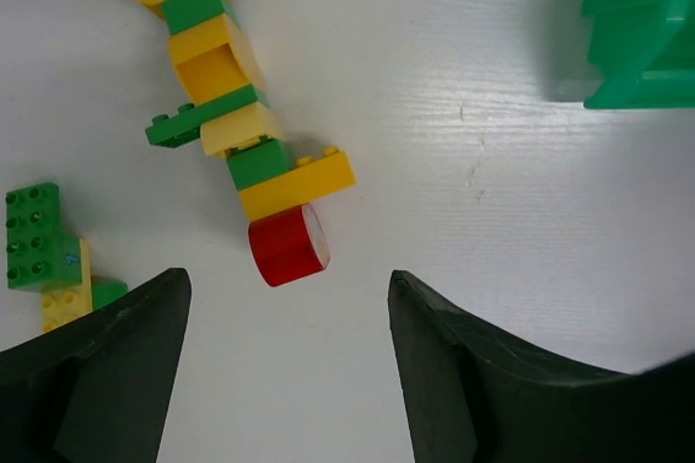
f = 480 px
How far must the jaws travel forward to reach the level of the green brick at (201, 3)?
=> about 15.9 cm
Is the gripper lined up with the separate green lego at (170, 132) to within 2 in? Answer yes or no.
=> no
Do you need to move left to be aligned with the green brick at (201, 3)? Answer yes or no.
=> yes
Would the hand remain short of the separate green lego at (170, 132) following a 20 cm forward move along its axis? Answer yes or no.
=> no
